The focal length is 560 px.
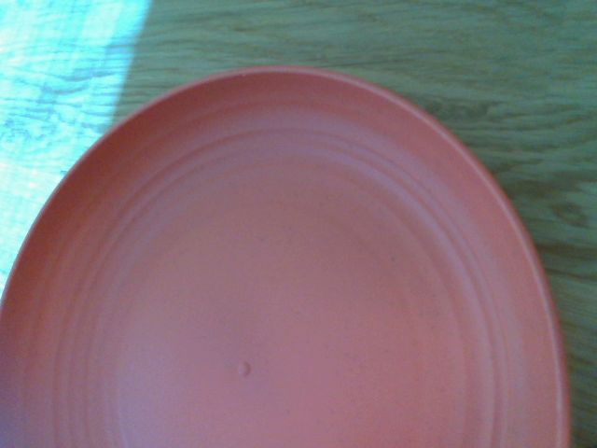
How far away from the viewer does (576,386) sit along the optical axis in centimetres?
15.3

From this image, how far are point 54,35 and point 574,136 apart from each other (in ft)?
0.782

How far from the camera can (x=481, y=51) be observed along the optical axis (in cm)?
18.6

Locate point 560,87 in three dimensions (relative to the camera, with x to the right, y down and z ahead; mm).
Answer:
(79, -40, 173)

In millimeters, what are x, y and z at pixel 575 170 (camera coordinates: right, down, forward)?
(80, -14, 165)

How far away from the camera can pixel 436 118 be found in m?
0.186

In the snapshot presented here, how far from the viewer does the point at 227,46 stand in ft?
0.760

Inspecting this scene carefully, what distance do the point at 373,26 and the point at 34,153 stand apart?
0.167 m

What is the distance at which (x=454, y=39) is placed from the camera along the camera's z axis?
0.625 feet

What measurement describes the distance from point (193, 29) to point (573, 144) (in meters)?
0.157

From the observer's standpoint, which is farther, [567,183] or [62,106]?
[62,106]

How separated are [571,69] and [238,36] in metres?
0.125

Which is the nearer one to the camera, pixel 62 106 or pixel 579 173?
pixel 579 173

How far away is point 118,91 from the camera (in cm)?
25.1

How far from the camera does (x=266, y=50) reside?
22.3 centimetres

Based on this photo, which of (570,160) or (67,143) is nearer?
(570,160)

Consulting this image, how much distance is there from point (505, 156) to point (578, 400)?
0.237 ft

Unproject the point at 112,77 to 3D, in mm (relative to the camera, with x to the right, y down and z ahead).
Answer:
(-84, -63, 255)

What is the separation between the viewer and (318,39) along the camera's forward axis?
0.701 ft

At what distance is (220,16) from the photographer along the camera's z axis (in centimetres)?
23.7
